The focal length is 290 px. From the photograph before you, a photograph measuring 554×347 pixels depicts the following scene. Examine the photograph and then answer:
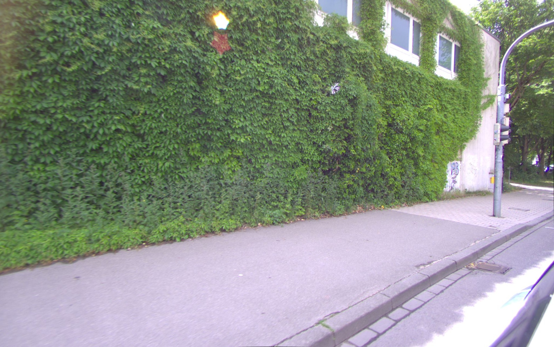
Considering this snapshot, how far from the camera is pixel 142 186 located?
5270mm

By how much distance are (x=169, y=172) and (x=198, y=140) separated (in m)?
0.90

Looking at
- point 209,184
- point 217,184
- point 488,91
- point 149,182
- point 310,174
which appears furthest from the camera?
point 488,91

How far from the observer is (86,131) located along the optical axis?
15.7 ft

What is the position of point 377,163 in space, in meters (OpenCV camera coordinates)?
(3.29, -0.21, 9.05)

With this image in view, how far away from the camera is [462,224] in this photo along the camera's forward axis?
7.01 metres

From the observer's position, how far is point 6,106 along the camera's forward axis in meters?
4.20

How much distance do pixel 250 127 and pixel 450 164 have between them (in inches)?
444

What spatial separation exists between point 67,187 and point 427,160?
11302mm

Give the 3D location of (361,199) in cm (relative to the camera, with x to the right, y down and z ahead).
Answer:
(273, 88, 886)

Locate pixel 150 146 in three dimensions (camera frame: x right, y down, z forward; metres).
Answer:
(-2.31, -0.43, 5.39)

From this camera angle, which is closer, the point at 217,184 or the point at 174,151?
the point at 174,151

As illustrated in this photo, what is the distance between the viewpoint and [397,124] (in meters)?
10.0

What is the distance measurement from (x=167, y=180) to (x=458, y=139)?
42.9 feet

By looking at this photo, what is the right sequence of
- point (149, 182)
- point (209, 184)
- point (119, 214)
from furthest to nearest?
1. point (209, 184)
2. point (149, 182)
3. point (119, 214)

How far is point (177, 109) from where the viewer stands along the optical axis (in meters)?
5.60

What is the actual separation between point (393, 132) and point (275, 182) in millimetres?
5557

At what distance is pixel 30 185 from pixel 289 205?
4730mm

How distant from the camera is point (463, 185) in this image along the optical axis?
46.8 ft

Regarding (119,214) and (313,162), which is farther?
(313,162)

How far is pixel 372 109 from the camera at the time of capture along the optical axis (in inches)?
342

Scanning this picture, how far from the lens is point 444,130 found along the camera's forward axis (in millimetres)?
12330

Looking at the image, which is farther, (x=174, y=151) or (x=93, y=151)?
(x=174, y=151)
